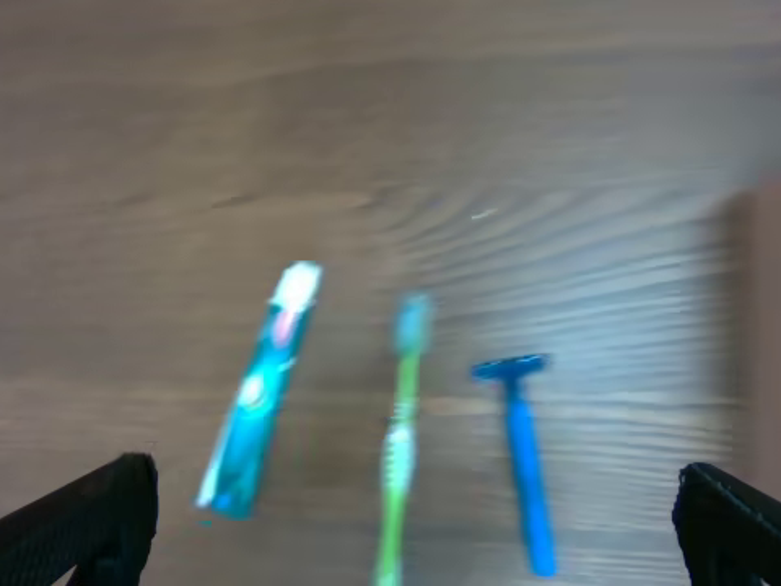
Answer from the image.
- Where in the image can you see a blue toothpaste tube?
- (259, 391)
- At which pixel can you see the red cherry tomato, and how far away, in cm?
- This photo doesn't show any red cherry tomato.
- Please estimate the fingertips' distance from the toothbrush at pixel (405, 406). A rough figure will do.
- 21cm
